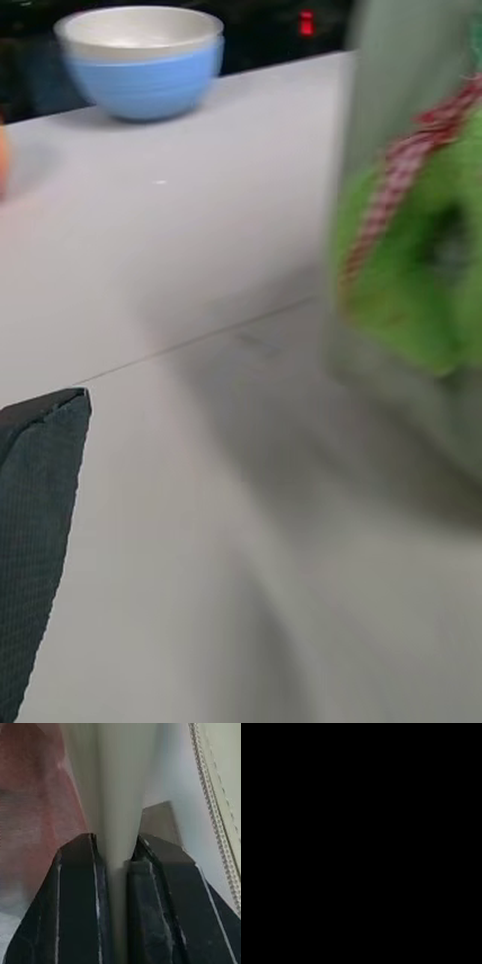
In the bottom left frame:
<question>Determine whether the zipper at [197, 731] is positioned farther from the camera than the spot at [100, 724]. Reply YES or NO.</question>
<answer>YES</answer>
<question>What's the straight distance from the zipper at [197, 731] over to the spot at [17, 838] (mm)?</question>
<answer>62</answer>
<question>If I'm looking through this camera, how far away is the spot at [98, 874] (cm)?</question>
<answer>7.5</answer>
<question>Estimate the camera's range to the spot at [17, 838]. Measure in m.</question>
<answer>0.135</answer>
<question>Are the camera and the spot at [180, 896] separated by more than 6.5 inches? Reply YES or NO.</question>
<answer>NO</answer>
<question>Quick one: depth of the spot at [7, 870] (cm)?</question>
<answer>13.8</answer>
